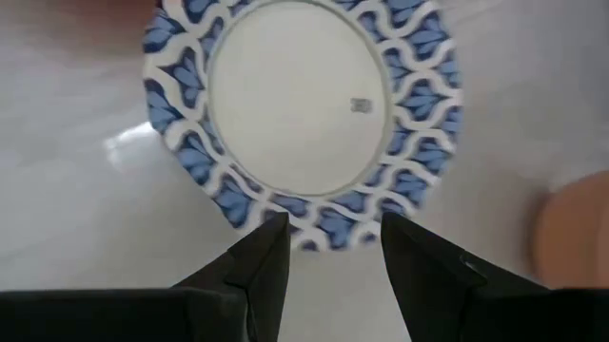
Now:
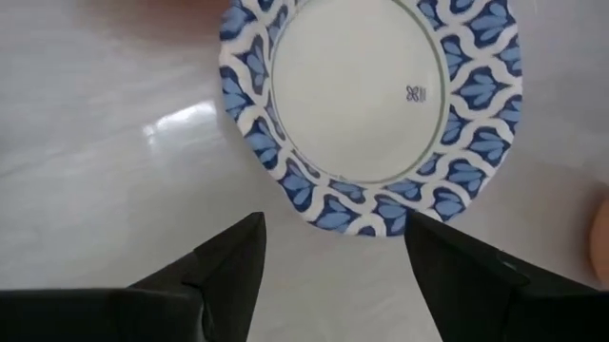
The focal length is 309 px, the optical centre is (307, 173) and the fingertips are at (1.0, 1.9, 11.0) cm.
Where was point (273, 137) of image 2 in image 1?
[207, 151]
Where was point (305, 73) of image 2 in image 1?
[246, 86]
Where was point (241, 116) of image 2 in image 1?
[167, 130]
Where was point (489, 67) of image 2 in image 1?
[428, 80]
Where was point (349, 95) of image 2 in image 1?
[293, 108]
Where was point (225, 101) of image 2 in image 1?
[151, 115]
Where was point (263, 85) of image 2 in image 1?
[196, 99]
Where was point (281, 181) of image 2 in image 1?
[215, 198]
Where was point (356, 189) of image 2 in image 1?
[299, 202]
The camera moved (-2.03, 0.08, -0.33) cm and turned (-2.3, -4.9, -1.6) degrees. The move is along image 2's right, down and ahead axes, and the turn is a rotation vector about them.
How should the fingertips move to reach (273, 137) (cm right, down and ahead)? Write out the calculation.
Match in image 1: (207, 151)
Lens distortion: small
Corrected for the turn = (207, 151) rotated by (2.3, 4.9, 1.6) degrees = (236, 137)
Parallax in x = 236 - 273 = -37 px
Pixels from centre = 236 - 307 = -71 px
Depth = (focal length · move right - pixels from centre · move ahead) / parallax = (309 · (-2.03) - (-71) · (-0.33)) / (-37) = (-627.27 - 23.43) / (-37) = -650.7 / (-37) = 17.6 cm
Right of the camera = (x - centre x) · depth / focal length = (273 - 307) · 17.6 / 309 = -1.9 cm
Down from the camera = (y - centre y) · depth / focal length = (137 - 173) · 17.6 / 309 = -2.1 cm
From the fingertips = (right, down, depth) - fingertips = (-1.9, -2.1, 17.6) - (1.0, 1.9, 11.0) = (-2.9, -4.0, 6.6) cm
If I closed now, would that point be between the fingertips? no
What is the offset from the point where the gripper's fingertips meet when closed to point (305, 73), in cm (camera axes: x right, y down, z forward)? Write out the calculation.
Match in image 1: (246, 86)
Lens distortion: small
Corrected for the turn = (246, 86) rotated by (2.3, 4.9, 1.6) degrees = (275, 72)
Parallax in x = 275 - 305 = -30 px
Pixels from centre = 275 - 307 = -32 px
Depth = (focal length · move right - pixels from centre · move ahead) / parallax = (309 · (-2.03) - (-32) · (-0.33)) / (-30) = (-627.27 - 10.56) / (-30) = -637.83 / (-30) = 21.3 cm
Right of the camera = (x - centre x) · depth / focal length = (305 - 307) · 21.3 / 309 = -0.1 cm
Down from the camera = (y - centre y) · depth / focal length = (73 - 173) · 21.3 / 309 = -6.9 cm
From the fingertips = (right, down, depth) - fingertips = (-0.1, -6.9, 21.3) - (1.0, 1.9, 11.0) = (-1.1, -8.8, 10.3) cm
If I closed now, would that point be between the fingertips? no
